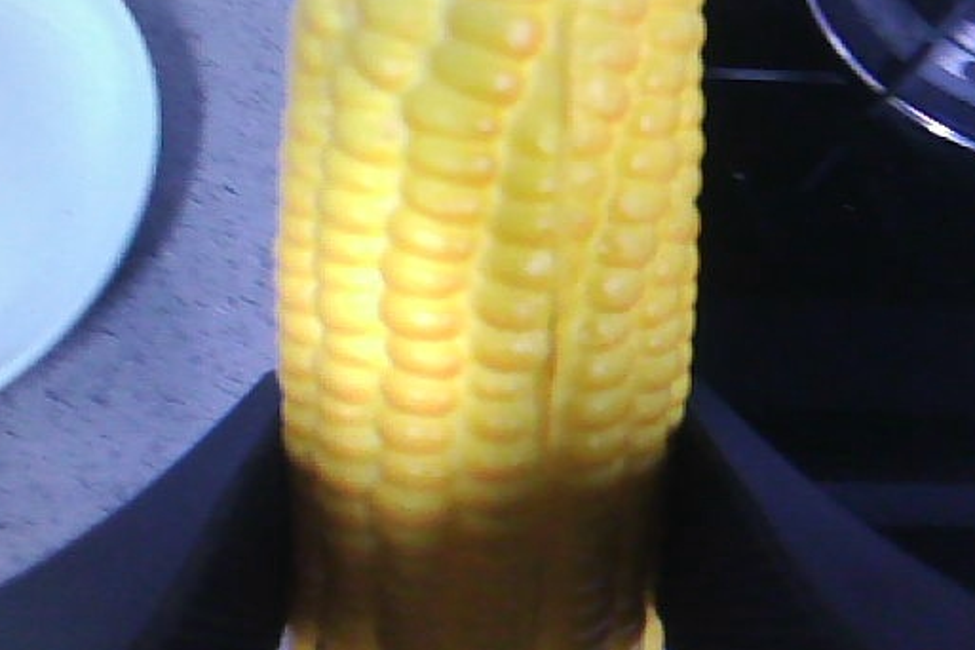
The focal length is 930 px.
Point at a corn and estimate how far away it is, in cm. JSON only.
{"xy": [493, 124], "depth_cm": 8.3}
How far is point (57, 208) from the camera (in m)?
0.320
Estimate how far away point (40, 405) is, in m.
0.300
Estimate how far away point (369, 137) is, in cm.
8.5
